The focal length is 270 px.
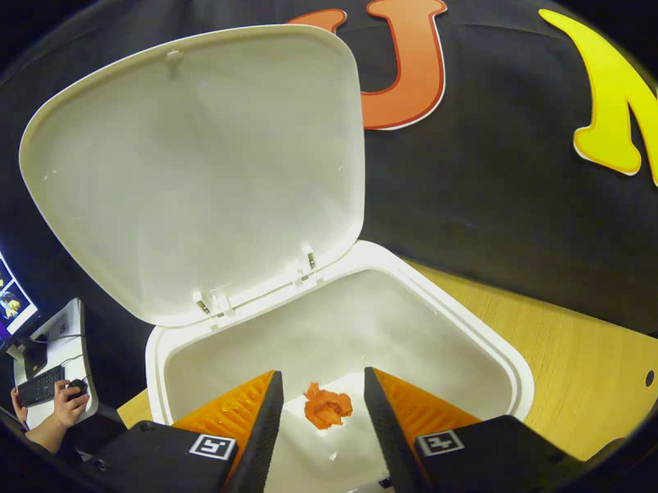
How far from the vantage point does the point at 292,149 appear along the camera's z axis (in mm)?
147

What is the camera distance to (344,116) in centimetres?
14.9

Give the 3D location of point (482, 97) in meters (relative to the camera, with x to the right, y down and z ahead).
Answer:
(0.215, -0.239, 0.262)

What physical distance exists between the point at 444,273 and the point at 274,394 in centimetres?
49.2

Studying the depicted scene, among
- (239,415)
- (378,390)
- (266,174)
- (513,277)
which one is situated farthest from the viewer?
(513,277)

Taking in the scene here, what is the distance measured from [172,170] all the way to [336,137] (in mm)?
102

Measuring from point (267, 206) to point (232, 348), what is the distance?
0.129 meters

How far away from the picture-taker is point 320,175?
16.6 centimetres

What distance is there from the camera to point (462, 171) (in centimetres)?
35.4

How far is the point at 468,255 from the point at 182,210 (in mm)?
466

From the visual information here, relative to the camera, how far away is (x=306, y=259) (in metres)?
0.194

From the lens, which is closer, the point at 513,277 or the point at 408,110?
the point at 408,110

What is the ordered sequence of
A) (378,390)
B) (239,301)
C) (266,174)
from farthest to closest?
(239,301) > (266,174) > (378,390)

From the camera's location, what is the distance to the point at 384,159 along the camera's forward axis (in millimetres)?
425

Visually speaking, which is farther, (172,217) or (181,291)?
(181,291)

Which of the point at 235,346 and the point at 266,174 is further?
the point at 235,346

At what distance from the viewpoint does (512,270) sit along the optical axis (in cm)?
39.7

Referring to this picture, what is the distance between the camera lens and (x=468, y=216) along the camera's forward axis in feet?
1.282

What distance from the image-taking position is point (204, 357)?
171 millimetres

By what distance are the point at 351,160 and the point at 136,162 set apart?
0.135m

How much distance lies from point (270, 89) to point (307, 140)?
0.044 m

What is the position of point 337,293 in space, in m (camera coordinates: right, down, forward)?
(0.007, 0.043, 0.208)

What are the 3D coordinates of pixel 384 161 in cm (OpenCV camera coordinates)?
(9.7, -16.9, 42.6)
